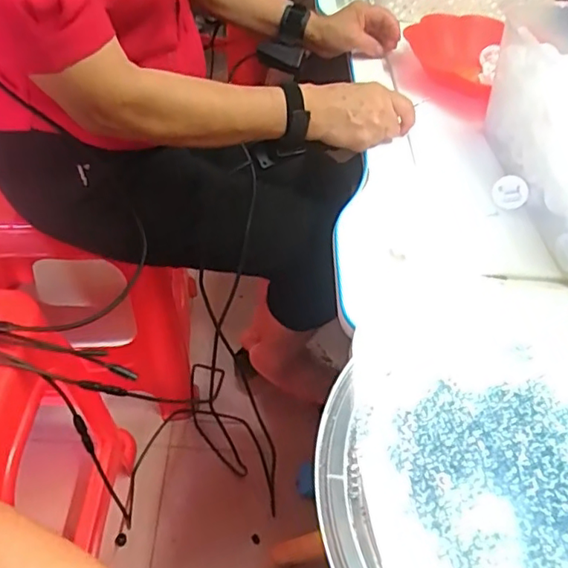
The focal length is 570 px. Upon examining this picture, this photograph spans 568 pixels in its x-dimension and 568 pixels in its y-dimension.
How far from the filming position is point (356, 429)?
33.1cm

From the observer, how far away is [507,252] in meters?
0.537

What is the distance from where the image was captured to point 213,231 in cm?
71.4

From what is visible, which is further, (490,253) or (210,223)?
(210,223)

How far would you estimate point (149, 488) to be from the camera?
103.7 centimetres

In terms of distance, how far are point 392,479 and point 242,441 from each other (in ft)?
2.650

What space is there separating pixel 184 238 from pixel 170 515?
1.815ft

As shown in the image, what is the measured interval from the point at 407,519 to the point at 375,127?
1.356 ft

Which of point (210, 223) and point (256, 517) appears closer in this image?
point (210, 223)

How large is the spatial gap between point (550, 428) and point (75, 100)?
46.3cm

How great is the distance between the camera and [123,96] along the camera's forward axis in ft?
1.660

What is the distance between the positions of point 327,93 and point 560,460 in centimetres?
42.2

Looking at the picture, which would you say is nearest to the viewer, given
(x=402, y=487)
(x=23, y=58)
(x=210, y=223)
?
(x=402, y=487)

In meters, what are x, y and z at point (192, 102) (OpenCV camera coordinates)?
(-0.087, -0.173, 0.530)

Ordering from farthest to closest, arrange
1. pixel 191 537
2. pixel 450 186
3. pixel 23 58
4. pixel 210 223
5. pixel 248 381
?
pixel 248 381 > pixel 191 537 > pixel 210 223 > pixel 450 186 > pixel 23 58

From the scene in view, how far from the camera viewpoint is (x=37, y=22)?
0.474 metres

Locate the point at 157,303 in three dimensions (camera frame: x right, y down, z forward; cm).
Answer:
(-22.5, 3.4, 100.4)

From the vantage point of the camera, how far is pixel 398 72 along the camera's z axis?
0.744 meters

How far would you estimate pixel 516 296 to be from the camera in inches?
19.38

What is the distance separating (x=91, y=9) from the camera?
1.514ft

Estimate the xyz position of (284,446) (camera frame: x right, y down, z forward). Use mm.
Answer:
(0, 297, 1062)

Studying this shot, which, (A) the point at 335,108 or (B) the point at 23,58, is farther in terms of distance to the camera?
(A) the point at 335,108

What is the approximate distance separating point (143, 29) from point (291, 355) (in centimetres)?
63.4
